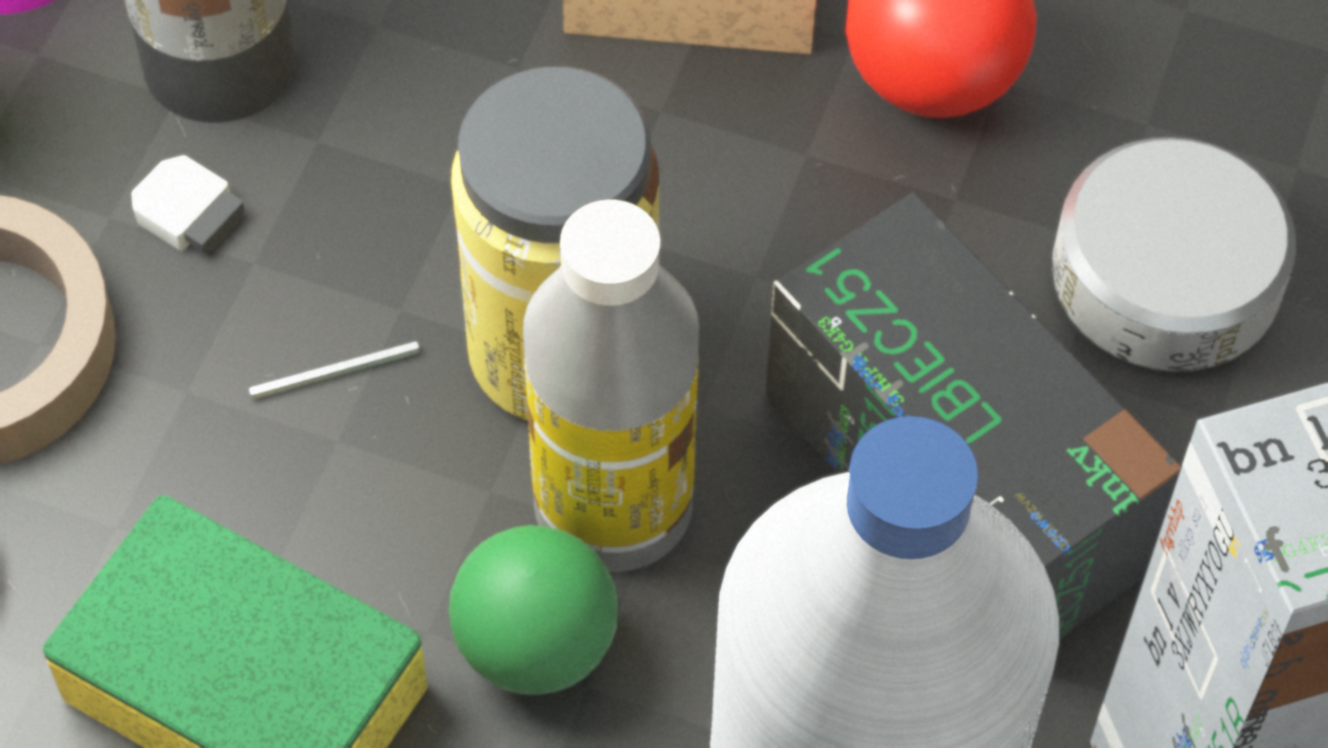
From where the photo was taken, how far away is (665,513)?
99.3cm

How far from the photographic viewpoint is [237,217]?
1.086 metres

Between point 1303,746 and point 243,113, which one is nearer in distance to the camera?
point 1303,746

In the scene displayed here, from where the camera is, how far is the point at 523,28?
1139 millimetres

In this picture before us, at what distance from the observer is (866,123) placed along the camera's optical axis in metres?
1.117

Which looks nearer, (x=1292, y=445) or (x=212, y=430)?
(x=1292, y=445)

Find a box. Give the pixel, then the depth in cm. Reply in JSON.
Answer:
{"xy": [980, 379], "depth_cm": 96.9}

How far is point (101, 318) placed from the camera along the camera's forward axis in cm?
104.0

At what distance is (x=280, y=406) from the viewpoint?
3.445 ft

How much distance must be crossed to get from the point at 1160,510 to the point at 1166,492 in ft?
0.042

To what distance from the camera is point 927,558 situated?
69.0cm

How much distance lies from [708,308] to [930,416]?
13.8 centimetres

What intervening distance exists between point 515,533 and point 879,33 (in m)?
0.247

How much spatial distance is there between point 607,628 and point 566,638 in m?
0.018

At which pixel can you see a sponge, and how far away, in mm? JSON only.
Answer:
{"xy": [230, 646], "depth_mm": 957}

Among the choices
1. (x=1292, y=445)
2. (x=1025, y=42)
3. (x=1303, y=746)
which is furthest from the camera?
(x=1025, y=42)

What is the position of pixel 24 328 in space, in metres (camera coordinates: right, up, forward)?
(-0.235, 0.017, 1.066)

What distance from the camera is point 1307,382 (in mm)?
1059

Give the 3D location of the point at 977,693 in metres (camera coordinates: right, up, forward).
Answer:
(0.078, -0.079, 0.721)
